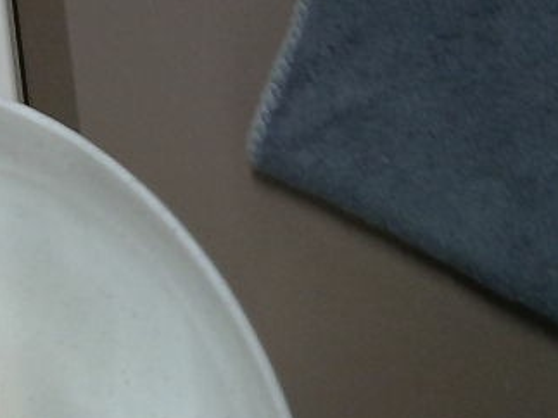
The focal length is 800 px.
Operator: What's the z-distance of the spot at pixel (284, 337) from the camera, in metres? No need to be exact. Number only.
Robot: 0.29
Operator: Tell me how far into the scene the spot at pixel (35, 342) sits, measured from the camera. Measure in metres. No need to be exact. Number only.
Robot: 0.18
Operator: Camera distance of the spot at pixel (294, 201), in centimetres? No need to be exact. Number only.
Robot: 29
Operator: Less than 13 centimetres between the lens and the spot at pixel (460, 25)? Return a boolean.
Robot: False
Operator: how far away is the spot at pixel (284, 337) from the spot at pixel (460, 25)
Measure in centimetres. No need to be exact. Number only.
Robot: 12
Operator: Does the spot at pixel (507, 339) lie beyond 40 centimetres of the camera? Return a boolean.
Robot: False
